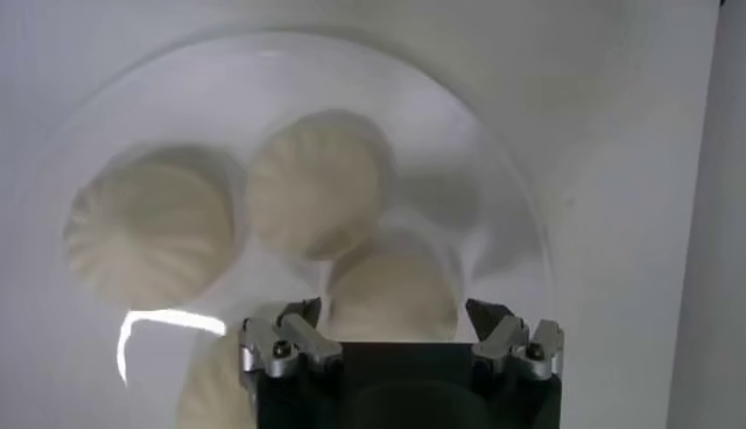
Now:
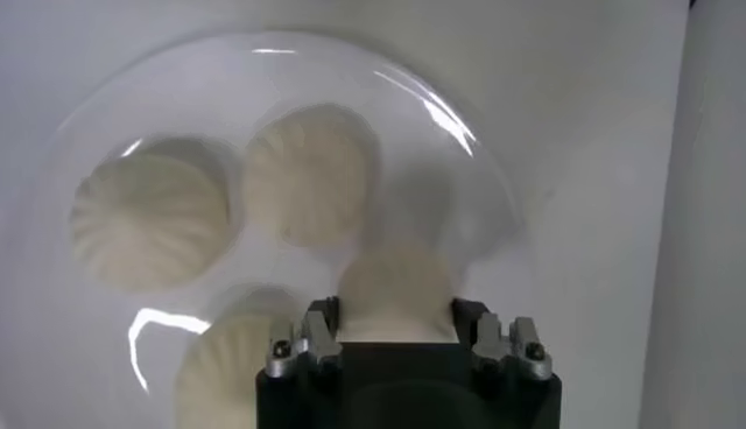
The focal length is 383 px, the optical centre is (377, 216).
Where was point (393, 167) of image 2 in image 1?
[406, 174]
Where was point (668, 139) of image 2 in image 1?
[695, 140]
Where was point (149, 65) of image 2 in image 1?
[148, 71]
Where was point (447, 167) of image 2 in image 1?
[463, 174]
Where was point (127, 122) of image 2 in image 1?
[125, 132]
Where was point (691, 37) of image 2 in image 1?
[719, 32]
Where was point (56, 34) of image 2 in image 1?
[50, 39]
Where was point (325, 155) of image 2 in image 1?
[335, 163]
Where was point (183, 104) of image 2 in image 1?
[184, 111]
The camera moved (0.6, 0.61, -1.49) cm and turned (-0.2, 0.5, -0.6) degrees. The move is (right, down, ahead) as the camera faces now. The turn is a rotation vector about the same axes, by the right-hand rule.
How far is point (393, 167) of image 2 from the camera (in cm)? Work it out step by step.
In image 1: (406, 174)
Lens distortion: small
With the camera's turn undone = (406, 174) rotated by (0.2, -0.5, 0.6) degrees = (403, 173)
Parallax in x = 403 − 393 = 10 px
Pixels from centre = 403 − 377 = 26 px
Depth = (focal length × move right − pixels from centre × move ahead) ÷ parallax = (383 × 0.6 − 26 × (-1.49)) ÷ 10 = (229.8 − (-38.74)) ÷ 10 = 268.54 ÷ 10 = 26.9 cm
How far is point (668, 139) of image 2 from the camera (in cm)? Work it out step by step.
In image 1: (695, 140)
Lens distortion: small
With the camera's turn undone = (695, 140) rotated by (0.2, -0.5, 0.6) degrees = (690, 142)
Parallax in x = 690 − 668 = 22 px
Pixels from centre = 690 − 377 = 313 px
Depth = (focal length × move right − pixels from centre × move ahead) ÷ parallax = (383 × 0.6 − 313 × (-1.49)) ÷ 22 = (229.8 − (-466.37)) ÷ 22 = 696.17 ÷ 22 = 31.6 cm
